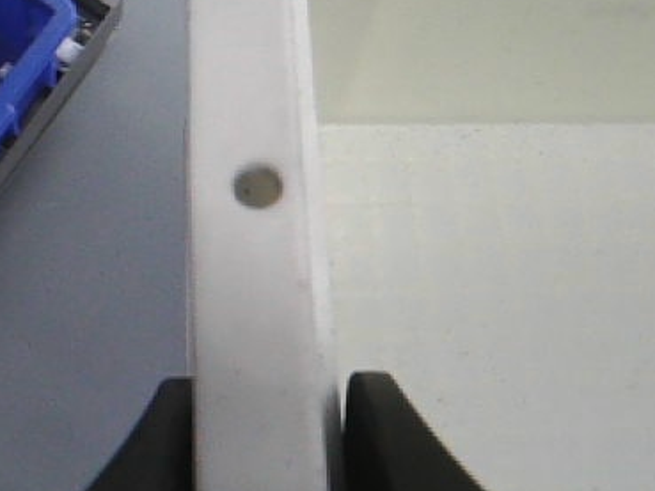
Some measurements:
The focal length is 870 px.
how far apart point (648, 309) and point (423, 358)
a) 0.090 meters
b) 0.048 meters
a

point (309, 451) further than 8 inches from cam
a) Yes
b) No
b

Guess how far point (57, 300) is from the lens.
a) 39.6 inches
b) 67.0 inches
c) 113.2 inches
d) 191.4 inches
a

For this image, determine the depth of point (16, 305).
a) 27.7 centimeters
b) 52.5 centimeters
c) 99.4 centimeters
c

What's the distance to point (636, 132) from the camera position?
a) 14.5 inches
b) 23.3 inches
a

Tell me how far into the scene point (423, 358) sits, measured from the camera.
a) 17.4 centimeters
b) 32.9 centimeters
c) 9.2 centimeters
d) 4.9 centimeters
b

